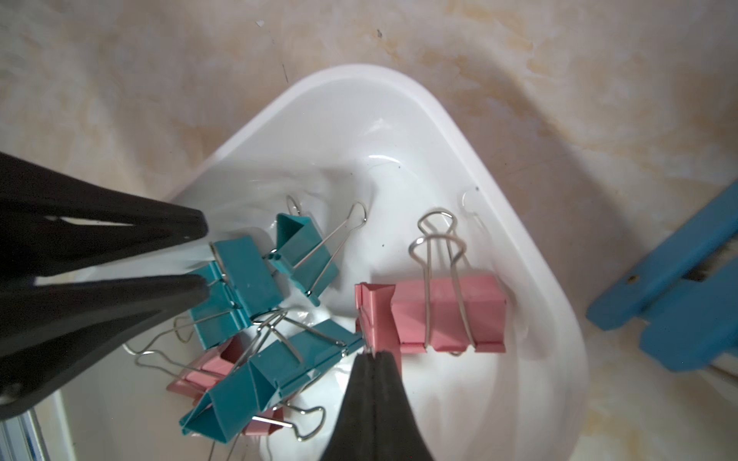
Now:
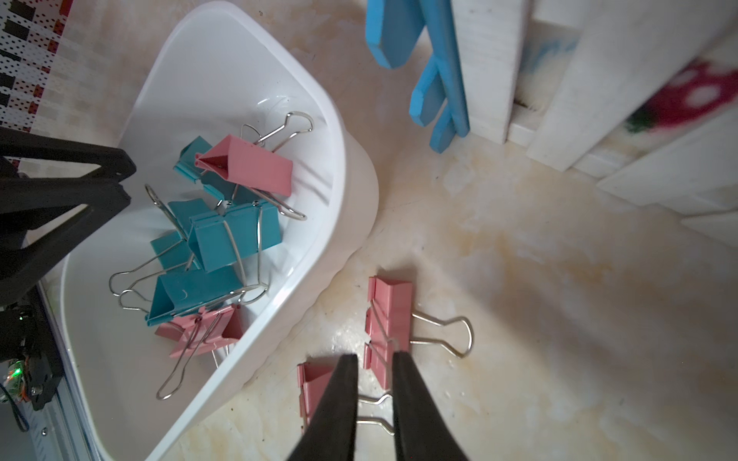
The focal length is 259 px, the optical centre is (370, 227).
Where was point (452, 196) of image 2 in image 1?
[588, 371]
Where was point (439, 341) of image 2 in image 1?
out of view
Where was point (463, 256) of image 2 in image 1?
[585, 439]
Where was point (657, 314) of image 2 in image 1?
out of view
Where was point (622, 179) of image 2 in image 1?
out of view
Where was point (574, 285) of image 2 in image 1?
out of view
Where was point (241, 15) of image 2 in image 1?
[443, 117]
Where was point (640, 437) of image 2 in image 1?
out of view
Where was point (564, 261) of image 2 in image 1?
out of view
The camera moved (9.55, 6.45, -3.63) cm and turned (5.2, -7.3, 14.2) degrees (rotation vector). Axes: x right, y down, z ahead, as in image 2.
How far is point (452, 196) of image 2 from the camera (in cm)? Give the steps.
Same point in image 1: (588, 371)
Lens distortion: small, but non-square pixels can throw off triangulation
Estimated depth ≈ 14.7 cm
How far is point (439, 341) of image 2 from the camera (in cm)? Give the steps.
Same point in image 1: out of view, so can't triangulate
Estimated depth ≈ 14.4 cm
